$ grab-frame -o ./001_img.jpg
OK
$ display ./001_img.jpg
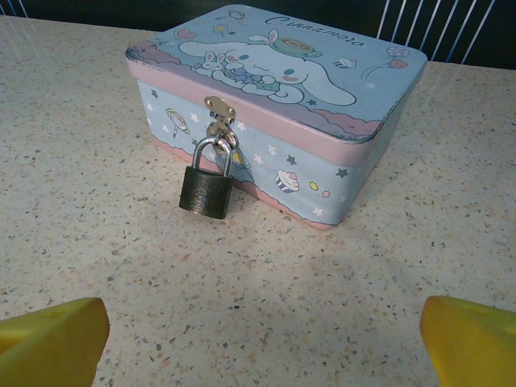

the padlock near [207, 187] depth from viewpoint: 19.9cm
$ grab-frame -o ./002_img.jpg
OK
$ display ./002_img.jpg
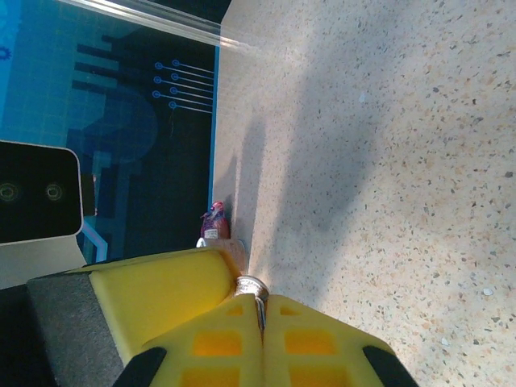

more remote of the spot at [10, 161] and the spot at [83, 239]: the spot at [83, 239]
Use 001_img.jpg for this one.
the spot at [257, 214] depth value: 21.4cm
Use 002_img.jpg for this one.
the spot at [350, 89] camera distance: 28.7cm
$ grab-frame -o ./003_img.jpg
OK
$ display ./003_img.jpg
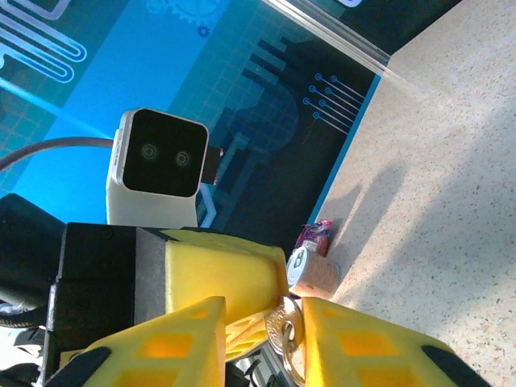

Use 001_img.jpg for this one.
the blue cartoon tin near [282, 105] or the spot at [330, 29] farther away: the spot at [330, 29]
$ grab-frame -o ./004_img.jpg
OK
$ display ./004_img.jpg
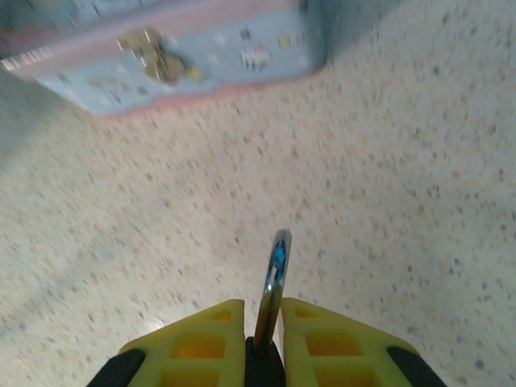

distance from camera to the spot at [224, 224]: 18.6cm
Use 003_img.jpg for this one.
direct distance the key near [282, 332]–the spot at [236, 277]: 2.1cm
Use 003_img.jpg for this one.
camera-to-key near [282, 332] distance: 9.1cm
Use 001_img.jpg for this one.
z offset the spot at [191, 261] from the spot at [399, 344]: 3.0cm
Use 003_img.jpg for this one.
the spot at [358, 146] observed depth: 68.4cm
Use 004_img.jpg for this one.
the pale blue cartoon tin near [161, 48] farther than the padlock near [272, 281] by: 7.4cm
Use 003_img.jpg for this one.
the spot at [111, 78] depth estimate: 69.7cm
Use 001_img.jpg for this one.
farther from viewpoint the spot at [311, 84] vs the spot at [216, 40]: the spot at [216, 40]
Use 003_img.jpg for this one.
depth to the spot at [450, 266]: 30.9cm
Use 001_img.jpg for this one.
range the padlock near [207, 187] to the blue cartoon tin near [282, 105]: 6.9cm
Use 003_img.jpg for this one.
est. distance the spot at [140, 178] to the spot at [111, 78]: 65.4cm
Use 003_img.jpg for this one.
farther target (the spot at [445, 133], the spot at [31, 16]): the spot at [31, 16]
